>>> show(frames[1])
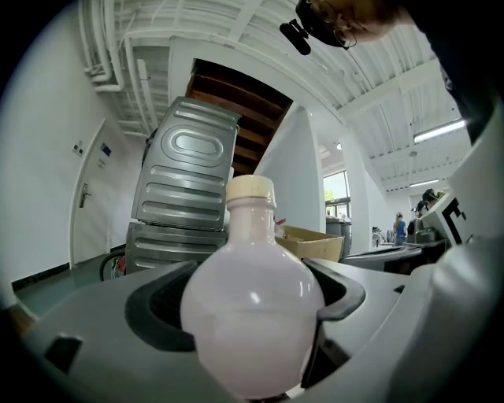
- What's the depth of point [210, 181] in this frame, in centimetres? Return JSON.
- {"value_cm": 60.5}
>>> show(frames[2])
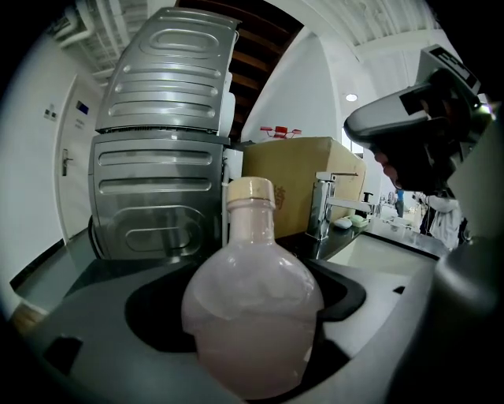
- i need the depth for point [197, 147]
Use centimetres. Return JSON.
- {"value_cm": 36.4}
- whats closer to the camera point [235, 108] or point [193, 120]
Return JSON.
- {"value": "point [193, 120]"}
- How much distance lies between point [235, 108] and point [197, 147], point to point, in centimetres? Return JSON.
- {"value_cm": 156.0}
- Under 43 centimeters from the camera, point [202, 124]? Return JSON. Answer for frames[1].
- {"value": false}
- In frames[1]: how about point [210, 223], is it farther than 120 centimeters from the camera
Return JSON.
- {"value": false}
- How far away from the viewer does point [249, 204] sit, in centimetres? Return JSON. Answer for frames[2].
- {"value_cm": 7.8}
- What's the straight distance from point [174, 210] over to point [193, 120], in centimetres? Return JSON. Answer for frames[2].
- {"value_cm": 31.7}
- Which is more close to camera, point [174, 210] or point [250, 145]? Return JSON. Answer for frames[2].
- {"value": "point [174, 210]"}
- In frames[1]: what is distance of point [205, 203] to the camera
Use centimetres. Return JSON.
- {"value_cm": 58.1}
